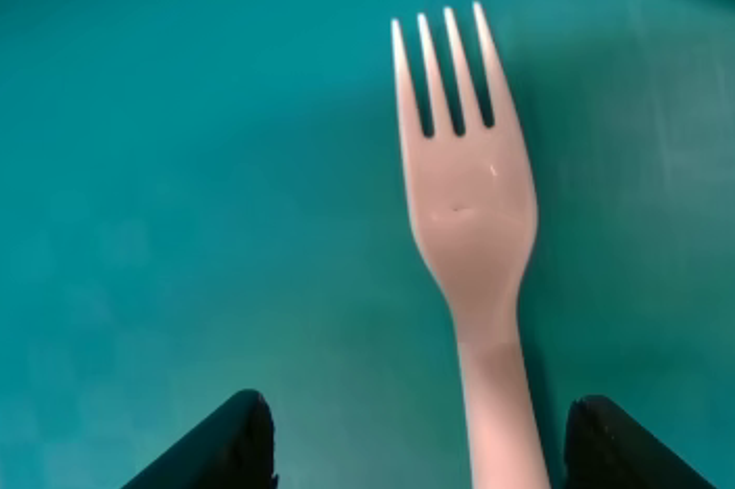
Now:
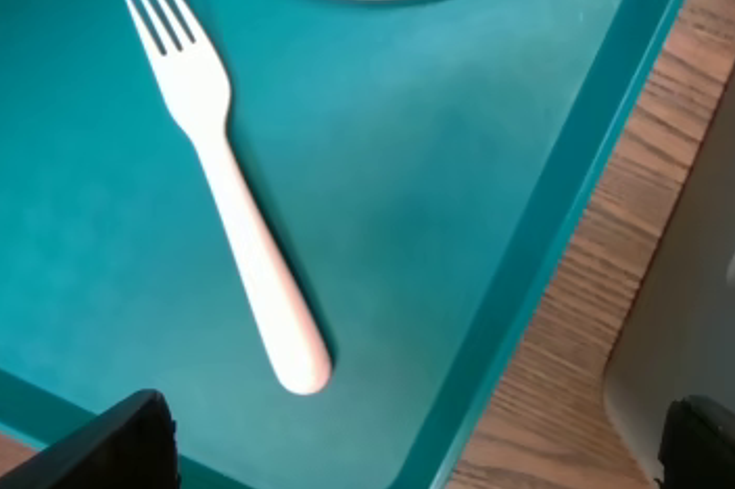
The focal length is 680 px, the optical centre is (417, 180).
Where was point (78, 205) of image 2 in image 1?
[209, 359]
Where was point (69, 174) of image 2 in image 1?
[208, 303]
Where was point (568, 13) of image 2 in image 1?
out of view
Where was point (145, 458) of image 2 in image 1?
on the gripper
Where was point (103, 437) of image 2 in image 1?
on the gripper
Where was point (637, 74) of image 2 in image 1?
out of view
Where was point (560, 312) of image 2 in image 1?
out of view
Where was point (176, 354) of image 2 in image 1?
out of view
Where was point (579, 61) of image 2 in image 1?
out of view
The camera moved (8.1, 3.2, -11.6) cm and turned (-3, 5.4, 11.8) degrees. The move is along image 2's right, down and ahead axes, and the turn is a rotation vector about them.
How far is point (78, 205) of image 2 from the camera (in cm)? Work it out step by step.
In image 1: (209, 359)
Lens distortion: small
With the camera's turn undone = (209, 359) rotated by (3, -5.4, -11.8) degrees = (179, 372)
Disparity in y = 372 − 205 = 167 px
Pixels from centre = 372 − 180 = 192 px
Depth = (focal length × move down − pixels from centre × move ahead) / disparity = (680 × 3.2 − 192 × (-11.6)) / 167 = (2176 − (-2227.2)) / 167 = 4403.2 / 167 = 26.4 cm
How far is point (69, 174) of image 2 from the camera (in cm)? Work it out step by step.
In image 1: (208, 303)
Lens distortion: small
With the camera's turn undone = (208, 303) rotated by (3, -5.4, -11.8) degrees = (166, 318)
Disparity in y = 318 − 174 = 144 px
Pixels from centre = 318 − 180 = 138 px
Depth = (focal length × move down − pixels from centre × move ahead) / disparity = (680 × 3.2 − 138 × (-11.6)) / 144 = (2176 − (-1600.8)) / 144 = 3776.8 / 144 = 26.2 cm
